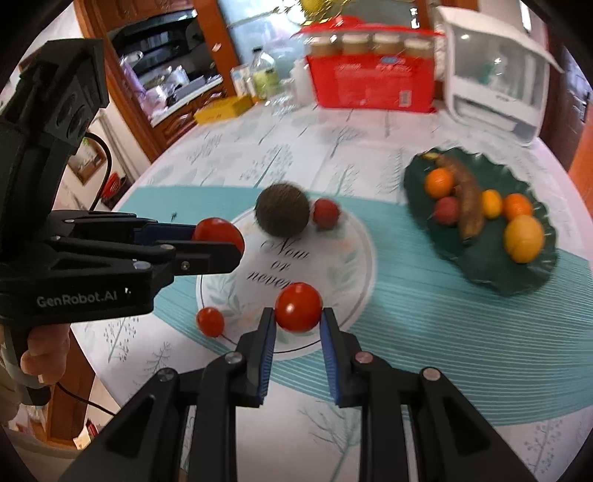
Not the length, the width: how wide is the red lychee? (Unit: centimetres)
3.0 cm
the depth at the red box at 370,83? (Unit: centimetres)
36.8 cm
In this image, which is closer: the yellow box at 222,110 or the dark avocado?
the dark avocado
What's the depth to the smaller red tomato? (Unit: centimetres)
11.4 cm
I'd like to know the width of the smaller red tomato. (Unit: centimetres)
2.5 cm
